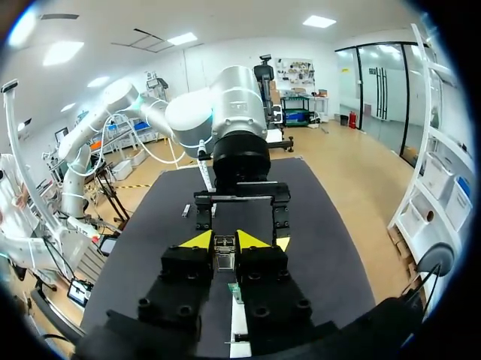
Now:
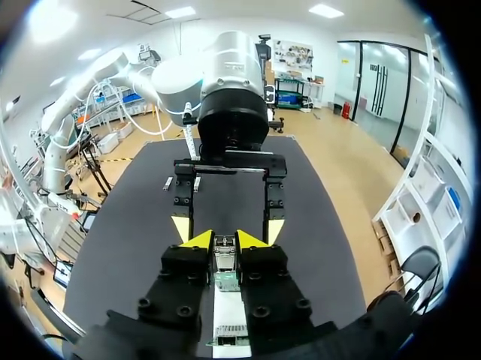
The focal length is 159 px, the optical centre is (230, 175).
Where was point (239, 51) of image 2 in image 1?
[241, 88]
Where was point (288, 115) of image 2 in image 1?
[297, 133]
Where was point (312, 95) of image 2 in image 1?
[318, 110]
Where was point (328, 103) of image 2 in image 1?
[334, 116]
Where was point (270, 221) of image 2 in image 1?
[277, 239]
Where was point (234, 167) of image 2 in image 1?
[245, 196]
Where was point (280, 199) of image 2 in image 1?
[286, 220]
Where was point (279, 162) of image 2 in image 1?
[283, 189]
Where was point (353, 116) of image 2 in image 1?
[360, 125]
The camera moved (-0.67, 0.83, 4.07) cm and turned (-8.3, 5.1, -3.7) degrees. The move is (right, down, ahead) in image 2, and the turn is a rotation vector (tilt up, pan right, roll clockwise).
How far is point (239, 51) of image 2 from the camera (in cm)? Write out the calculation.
Match in image 1: (241, 88)
Lens distortion: too large to triangulate
Estimated depth ≈ 18.3 cm
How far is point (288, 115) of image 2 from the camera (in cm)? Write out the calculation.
Match in image 1: (297, 133)
Lens distortion: too large to triangulate
Estimated depth ≈ 296.3 cm
